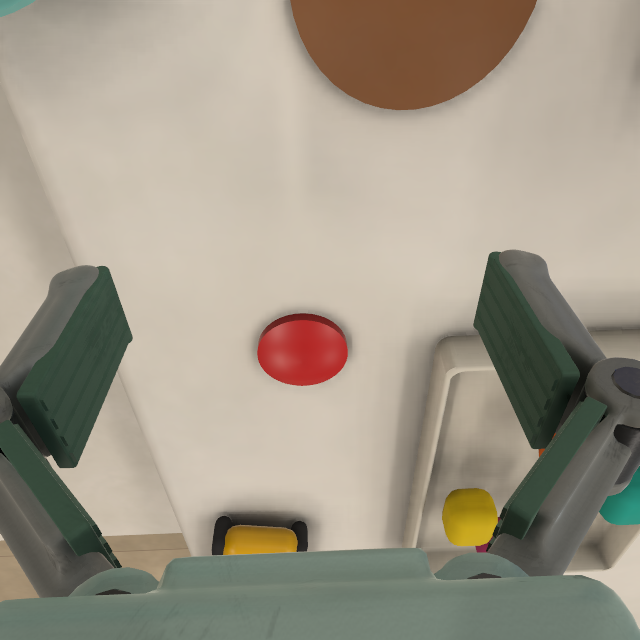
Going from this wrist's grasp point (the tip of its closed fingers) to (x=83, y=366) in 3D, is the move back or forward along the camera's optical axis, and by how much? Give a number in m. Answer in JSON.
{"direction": "back", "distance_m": 0.024}

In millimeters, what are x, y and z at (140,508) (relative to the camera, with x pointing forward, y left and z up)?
(1692, 604, -634)

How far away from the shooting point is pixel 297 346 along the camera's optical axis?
0.278m

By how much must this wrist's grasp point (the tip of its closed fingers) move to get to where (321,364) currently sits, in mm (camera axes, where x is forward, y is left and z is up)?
(152, -6, -32)

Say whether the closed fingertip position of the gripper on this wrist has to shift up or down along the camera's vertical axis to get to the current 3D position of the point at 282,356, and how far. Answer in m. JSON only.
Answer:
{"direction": "down", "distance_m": 0.027}

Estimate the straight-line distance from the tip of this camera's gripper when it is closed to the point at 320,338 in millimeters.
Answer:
142

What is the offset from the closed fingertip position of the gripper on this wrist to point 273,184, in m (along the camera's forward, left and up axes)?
(0.092, 0.016, 0.055)

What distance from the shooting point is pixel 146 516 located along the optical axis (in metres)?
1.726

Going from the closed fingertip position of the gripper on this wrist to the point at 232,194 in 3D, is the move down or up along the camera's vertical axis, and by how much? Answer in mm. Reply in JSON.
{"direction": "up", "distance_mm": 51}

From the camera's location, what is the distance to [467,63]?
0.194 m

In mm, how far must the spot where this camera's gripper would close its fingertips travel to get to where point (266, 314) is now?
143

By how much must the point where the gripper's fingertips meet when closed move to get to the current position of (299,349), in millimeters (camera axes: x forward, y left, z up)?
(143, 6, -23)

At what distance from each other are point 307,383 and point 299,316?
4.8 cm

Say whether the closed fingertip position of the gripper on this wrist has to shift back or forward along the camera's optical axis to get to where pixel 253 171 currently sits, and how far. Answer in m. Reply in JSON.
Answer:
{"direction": "forward", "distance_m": 0.088}

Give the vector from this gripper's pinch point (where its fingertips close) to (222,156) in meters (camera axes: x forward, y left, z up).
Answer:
(0.083, 0.038, 0.064)

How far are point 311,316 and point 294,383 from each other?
49 millimetres

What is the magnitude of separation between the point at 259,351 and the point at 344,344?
48 mm

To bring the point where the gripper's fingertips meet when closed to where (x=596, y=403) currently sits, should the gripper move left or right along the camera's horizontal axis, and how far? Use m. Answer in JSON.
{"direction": "right", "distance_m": 0.054}

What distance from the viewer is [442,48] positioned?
0.623ft

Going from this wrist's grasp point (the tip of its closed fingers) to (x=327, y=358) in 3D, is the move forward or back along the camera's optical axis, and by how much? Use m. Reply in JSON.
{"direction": "forward", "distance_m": 0.149}
